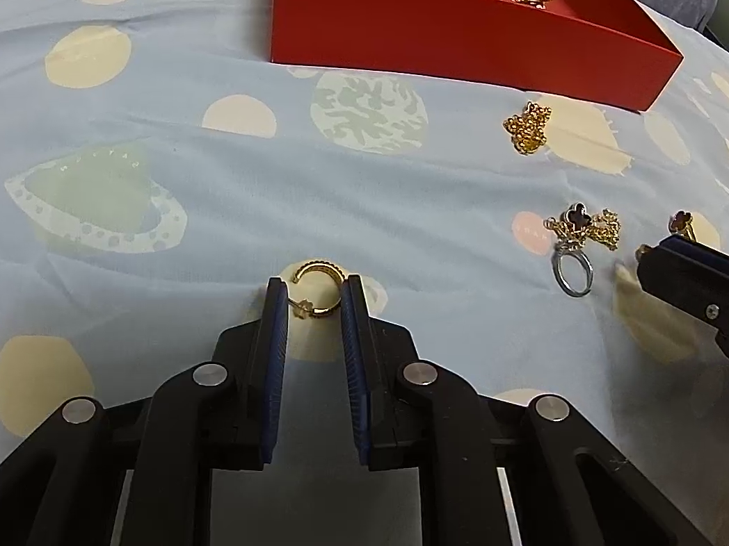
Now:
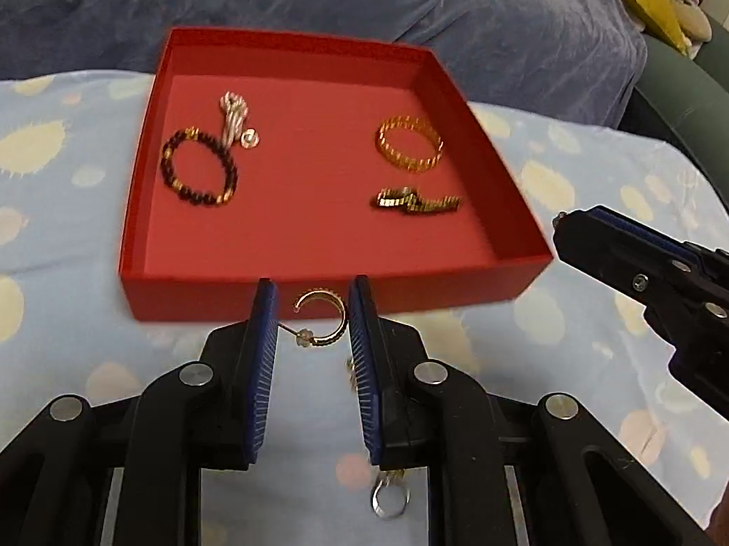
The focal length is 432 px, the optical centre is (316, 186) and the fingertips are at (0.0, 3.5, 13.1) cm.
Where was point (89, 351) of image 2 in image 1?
[208, 87]
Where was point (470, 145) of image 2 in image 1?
out of view
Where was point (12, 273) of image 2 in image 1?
[122, 23]
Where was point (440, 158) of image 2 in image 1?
out of view
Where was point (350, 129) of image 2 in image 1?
out of view
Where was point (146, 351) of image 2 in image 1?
[285, 81]
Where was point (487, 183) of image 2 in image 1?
[605, 9]
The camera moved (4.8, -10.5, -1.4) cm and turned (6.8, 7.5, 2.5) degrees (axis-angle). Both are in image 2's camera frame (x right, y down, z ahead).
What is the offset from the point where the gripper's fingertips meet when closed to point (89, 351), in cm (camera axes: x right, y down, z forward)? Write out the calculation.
Same point in image 1: (208, 87)
Lens distortion: too large to triangulate
Depth ~ 18.8 cm
Right of the camera ~ -11.7 cm
Down from the camera ~ 8.5 cm
From the fingertips = (right, down, depth) - fingertips = (-11.7, 8.5, 18.8) - (0.0, 3.5, 13.1) = (-11.7, 5.0, 5.7) cm
Between the fingers? no
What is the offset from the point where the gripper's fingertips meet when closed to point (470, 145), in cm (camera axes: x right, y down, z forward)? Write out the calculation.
Same point in image 1: out of view, so can't triangulate
Depth ~ 32.1 cm
Right of the camera ~ 12.0 cm
Down from the camera ~ -3.2 cm
From the fingertips = (right, down, depth) - fingertips = (12.0, -3.2, 32.1) - (0.0, 3.5, 13.1) = (12.0, -6.7, 19.0) cm
Between the fingers? no
